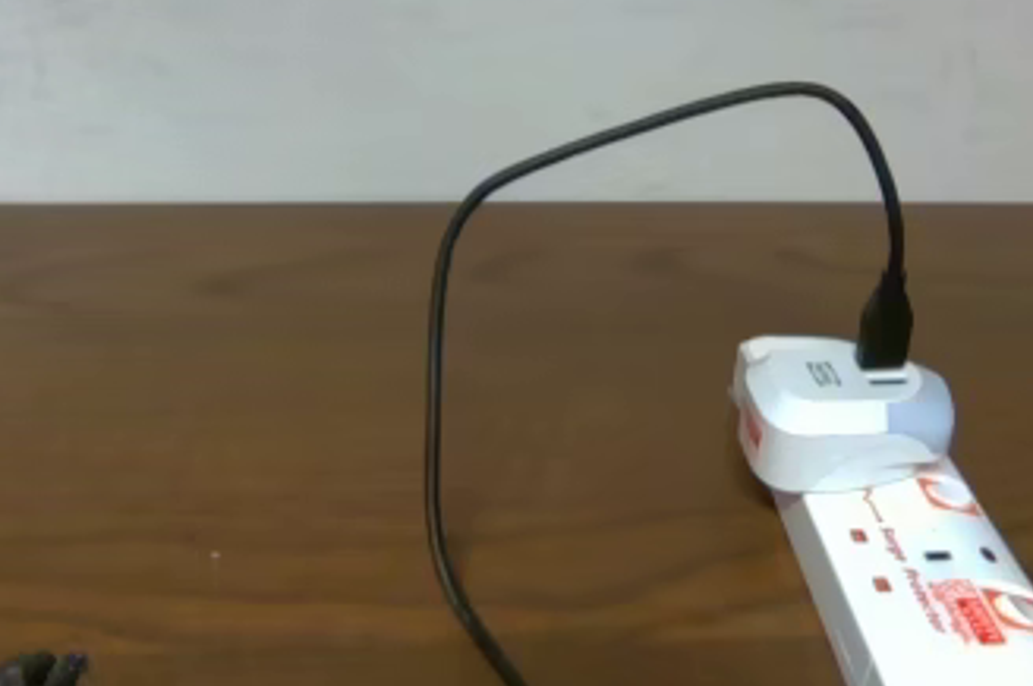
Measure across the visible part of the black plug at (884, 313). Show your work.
True span: about 3.2 cm
Opposite edges: (884, 275), (884, 366)
Span in pixels = 366 - 275 = 91 px
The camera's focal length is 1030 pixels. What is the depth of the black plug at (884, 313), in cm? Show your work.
Depth = focal length * true span / span in pixels = 1030 * 3.2 / 91 = 36.2 cm
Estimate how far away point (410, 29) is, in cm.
55.6
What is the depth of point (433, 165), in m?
0.597
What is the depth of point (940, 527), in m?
0.329
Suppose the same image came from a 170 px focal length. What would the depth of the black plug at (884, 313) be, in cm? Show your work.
Depth = focal length * true span / span in pixels = 170 * 3.2 / 91 = 6.0 cm
